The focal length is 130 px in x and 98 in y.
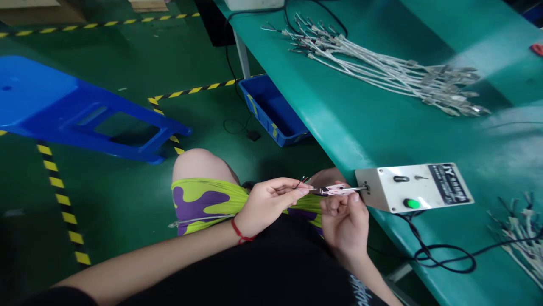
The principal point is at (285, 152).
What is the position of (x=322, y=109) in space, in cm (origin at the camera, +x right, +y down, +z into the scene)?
(8.6, -13.1, 30.7)

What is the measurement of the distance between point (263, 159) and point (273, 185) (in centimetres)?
80.5

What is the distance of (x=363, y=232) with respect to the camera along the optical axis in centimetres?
20.5

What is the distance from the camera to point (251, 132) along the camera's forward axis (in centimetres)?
101.7

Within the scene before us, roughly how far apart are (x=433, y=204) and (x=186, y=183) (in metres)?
0.55

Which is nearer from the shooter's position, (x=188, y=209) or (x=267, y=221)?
(x=267, y=221)

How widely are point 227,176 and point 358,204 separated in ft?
1.35

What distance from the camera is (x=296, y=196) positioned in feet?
0.73

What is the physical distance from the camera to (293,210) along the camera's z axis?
424 mm

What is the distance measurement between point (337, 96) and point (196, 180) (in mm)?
488

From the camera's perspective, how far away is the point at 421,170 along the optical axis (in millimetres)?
230

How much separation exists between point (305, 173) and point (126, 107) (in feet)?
3.69

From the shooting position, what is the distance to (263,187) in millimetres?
230

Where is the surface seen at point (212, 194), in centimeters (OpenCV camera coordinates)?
(-21.1, 16.1, 38.7)

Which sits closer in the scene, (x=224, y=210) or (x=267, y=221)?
(x=267, y=221)

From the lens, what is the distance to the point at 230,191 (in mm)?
411

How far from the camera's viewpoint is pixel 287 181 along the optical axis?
0.24 m

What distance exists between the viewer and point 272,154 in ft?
3.36

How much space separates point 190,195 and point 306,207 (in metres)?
0.35

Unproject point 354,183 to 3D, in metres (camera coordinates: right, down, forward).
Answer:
(0.141, 0.083, 0.272)
